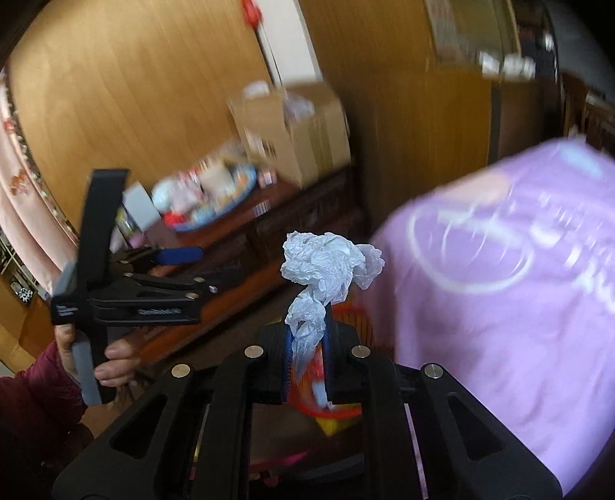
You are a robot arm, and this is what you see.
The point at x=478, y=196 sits 259 mm from the camera.
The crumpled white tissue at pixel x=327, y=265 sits 120 mm from the camera.
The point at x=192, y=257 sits 252 mm from the camera.
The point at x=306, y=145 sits 547 mm from the camera.
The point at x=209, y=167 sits 727 mm from the camera.
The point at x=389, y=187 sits 679 mm from the camera.
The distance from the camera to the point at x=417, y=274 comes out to 225 mm.
